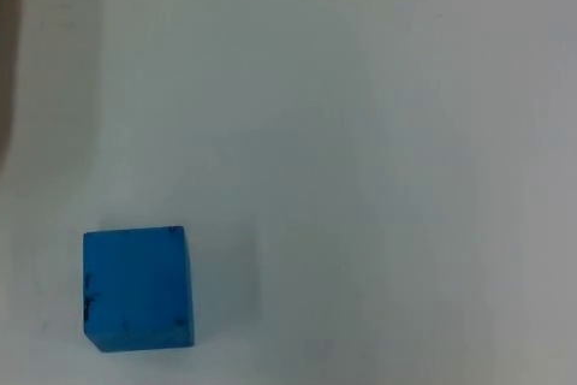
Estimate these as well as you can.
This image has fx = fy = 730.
the blue block at (136, 268) width, estimated	5 centimetres
the blue block at (136, 268) observed depth	35 centimetres
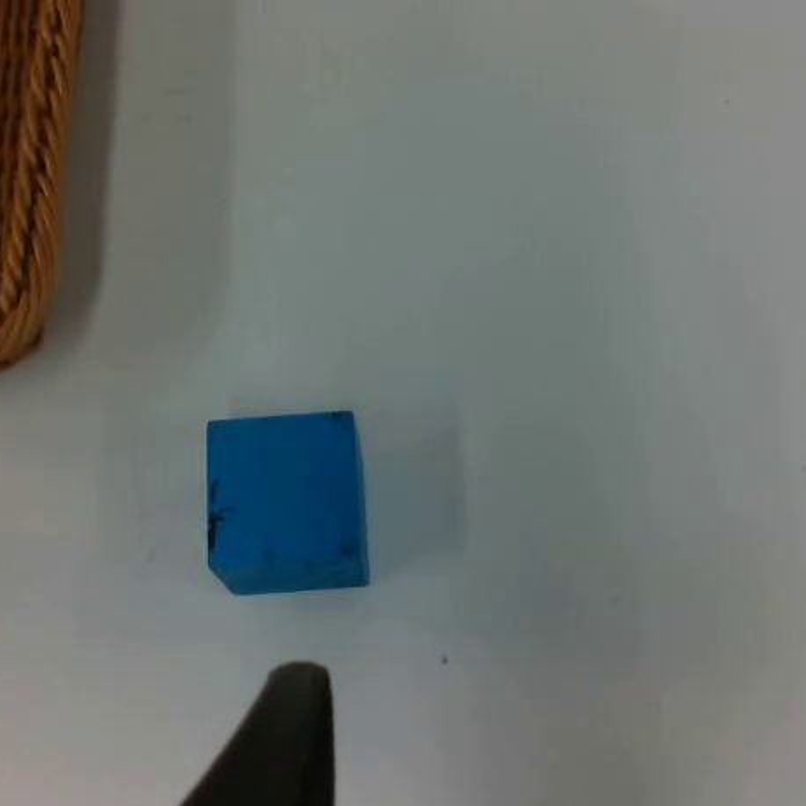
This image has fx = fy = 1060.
the blue block at (287, 532) observed depth	34 centimetres
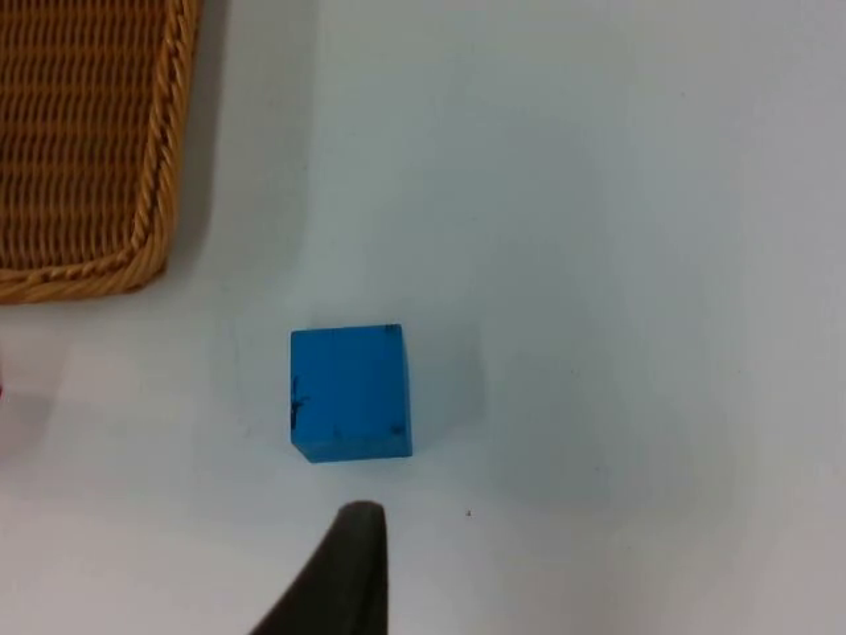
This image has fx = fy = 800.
the basket at (95, 72) observed depth	45 centimetres
